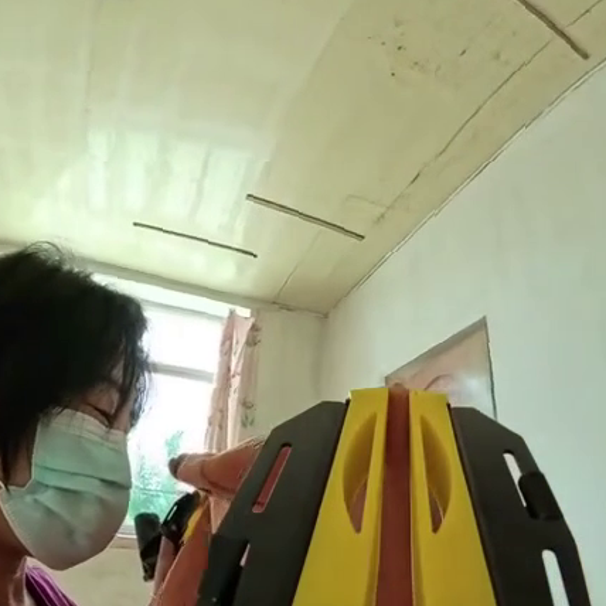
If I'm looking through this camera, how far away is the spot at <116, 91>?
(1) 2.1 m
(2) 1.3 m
(1)
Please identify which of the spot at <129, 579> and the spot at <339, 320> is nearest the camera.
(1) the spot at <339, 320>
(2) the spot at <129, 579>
(2)
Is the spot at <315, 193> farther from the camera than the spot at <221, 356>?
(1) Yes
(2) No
(2)
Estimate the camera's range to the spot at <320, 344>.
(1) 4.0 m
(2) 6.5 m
(1)
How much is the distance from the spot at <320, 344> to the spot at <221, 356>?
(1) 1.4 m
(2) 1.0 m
(2)
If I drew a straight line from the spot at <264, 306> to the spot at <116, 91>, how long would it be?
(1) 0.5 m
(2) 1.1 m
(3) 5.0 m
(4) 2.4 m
(4)
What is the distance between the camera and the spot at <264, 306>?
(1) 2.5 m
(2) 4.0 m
(2)
